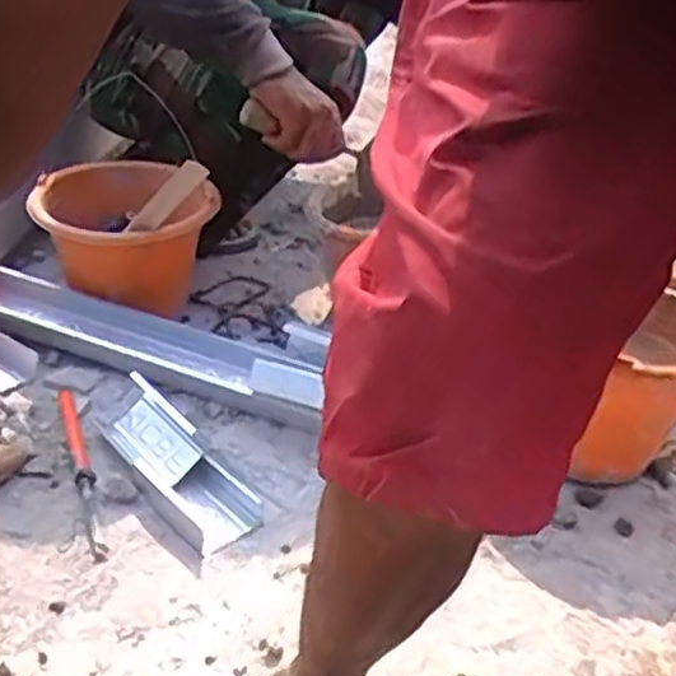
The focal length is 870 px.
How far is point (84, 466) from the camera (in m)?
0.93
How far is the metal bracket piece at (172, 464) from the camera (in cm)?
94.7
